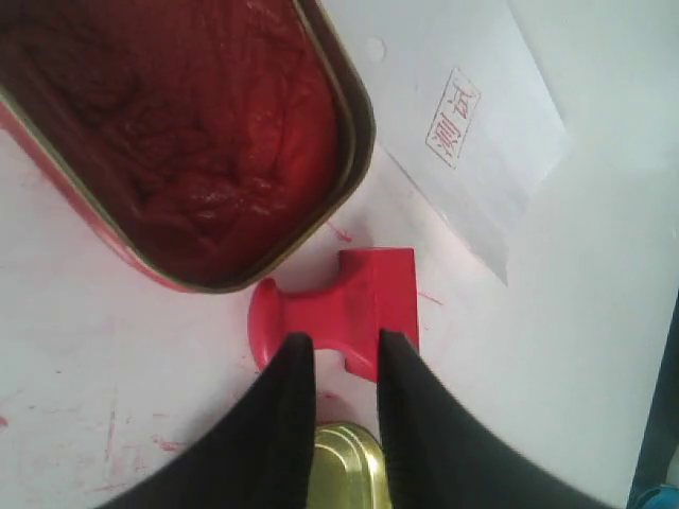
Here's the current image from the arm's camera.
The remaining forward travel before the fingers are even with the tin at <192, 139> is 4 centimeters.
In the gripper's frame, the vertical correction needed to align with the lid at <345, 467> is 6 centimeters down.
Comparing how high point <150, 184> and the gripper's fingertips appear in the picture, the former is higher.
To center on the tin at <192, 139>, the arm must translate left.
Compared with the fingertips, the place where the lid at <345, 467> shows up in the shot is lower.
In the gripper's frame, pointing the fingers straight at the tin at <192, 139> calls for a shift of 4 centimeters left and 5 centimeters up.
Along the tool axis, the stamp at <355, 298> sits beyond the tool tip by 4 centimeters.
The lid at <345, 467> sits 7 centimeters from the gripper's fingertips.
